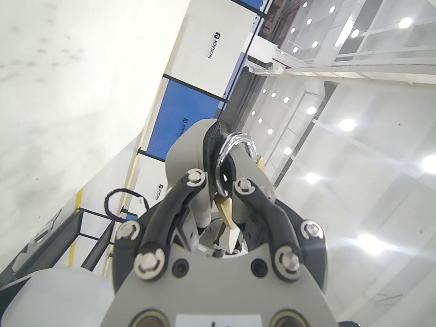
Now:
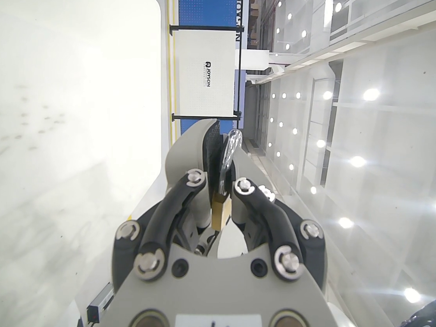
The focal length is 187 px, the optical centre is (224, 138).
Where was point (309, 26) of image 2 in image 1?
[322, 39]
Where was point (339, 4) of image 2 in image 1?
[357, 30]
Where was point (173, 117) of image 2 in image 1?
[163, 75]
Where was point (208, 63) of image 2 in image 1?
[217, 34]
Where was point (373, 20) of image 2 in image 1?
[378, 60]
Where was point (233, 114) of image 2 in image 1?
[222, 95]
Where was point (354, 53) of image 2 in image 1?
[350, 82]
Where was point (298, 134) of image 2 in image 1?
[272, 135]
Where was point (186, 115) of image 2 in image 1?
[177, 78]
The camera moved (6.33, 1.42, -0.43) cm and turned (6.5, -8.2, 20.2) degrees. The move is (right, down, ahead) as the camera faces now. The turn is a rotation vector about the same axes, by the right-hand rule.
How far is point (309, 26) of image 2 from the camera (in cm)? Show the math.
Match in image 1: (322, 39)
Lens distortion: small
With the camera's turn undone = (322, 39) rotated by (-6.5, 8.2, -20.2) degrees = (312, 26)
Shift in x = 312 - 309 = 3 px, too small to triangulate
Depth by eye ≈ 557.1 cm
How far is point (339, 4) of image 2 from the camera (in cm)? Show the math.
Match in image 1: (357, 30)
Lens distortion: too large to triangulate
Depth by eye ≈ 445.6 cm
